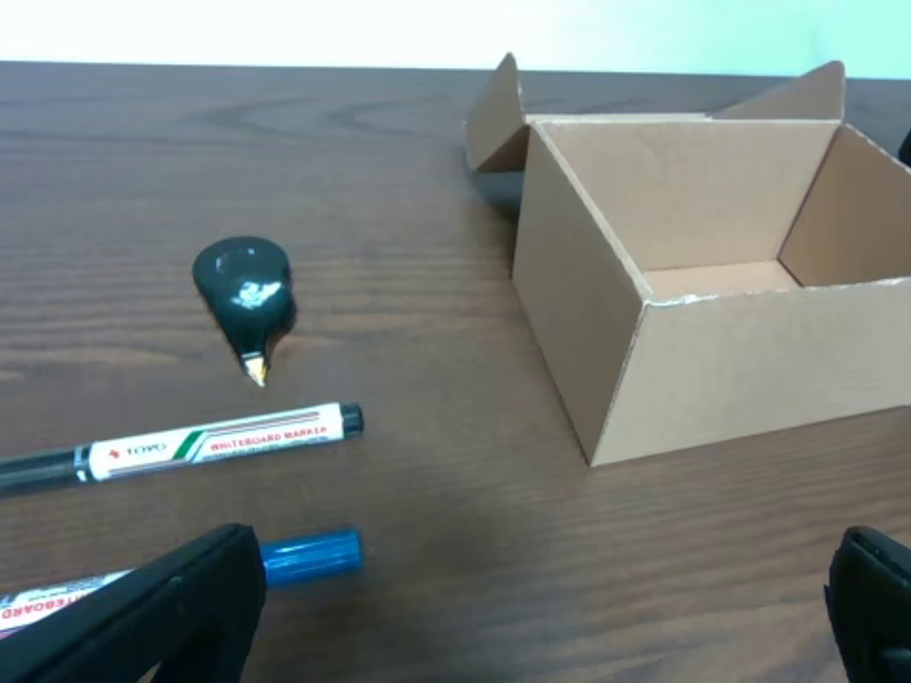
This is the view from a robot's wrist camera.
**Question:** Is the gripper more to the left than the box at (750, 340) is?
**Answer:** yes

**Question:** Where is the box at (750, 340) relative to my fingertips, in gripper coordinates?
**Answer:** 3.3 in to the right / 1.3 in down / 5.8 in forward

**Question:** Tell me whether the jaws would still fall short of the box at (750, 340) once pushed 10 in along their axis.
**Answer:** no

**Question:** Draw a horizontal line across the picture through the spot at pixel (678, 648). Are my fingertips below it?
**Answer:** no

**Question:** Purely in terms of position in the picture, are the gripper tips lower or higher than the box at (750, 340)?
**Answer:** lower

